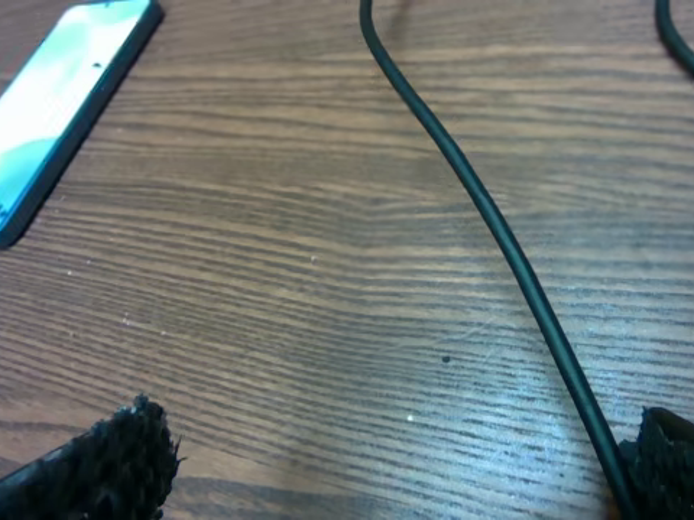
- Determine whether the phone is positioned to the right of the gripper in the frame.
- no
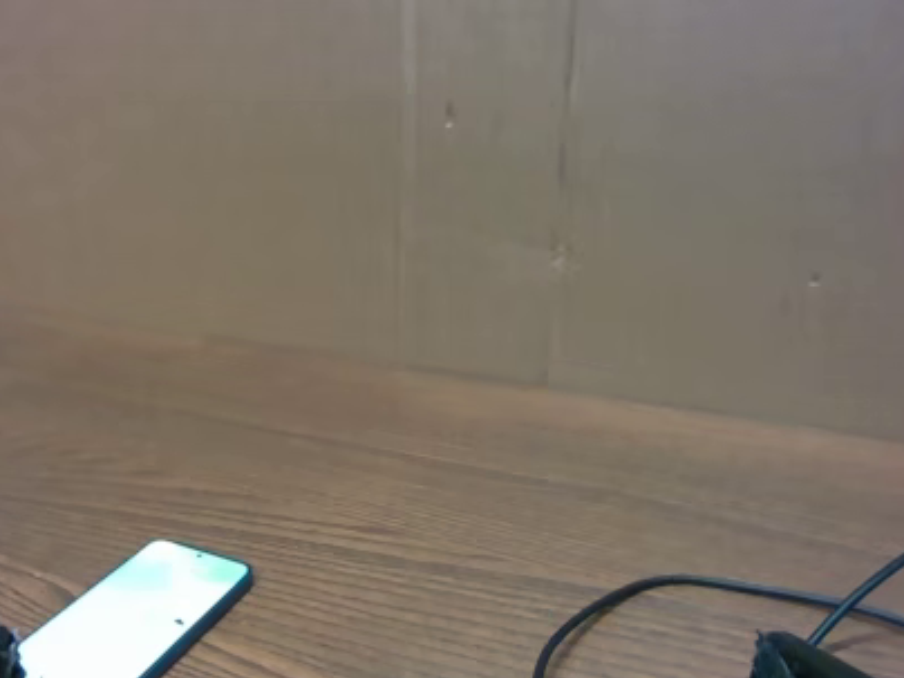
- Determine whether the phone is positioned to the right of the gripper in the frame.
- no
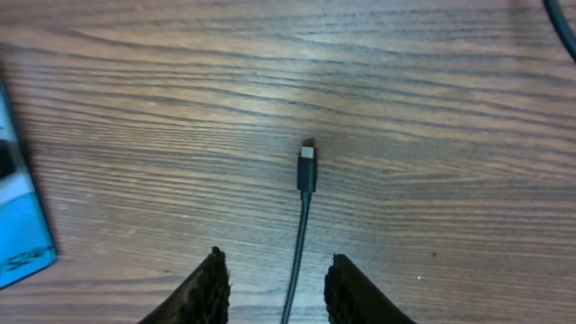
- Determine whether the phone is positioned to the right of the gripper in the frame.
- no
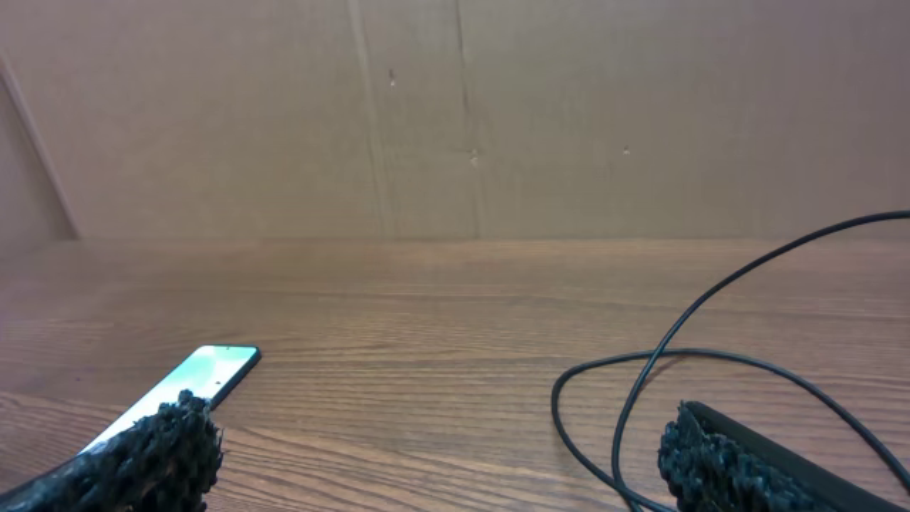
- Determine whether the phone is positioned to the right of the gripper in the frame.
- no
